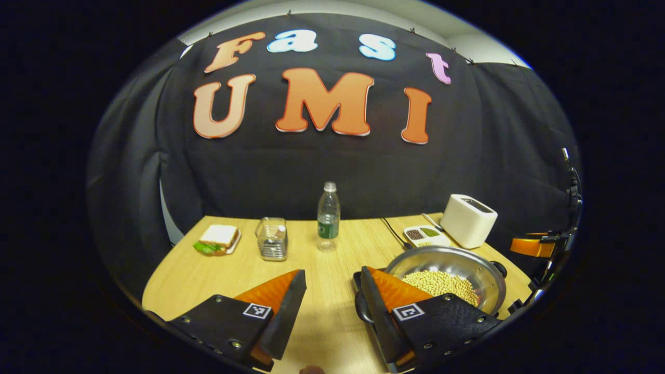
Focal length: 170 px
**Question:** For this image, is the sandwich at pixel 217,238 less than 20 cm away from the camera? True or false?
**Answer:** false

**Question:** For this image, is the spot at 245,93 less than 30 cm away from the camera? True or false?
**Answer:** false

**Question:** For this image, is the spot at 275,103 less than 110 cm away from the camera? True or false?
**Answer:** true

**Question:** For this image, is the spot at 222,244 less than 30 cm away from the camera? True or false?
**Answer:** false

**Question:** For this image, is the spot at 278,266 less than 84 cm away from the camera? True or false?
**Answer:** true

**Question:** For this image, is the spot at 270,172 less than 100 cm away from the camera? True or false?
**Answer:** true

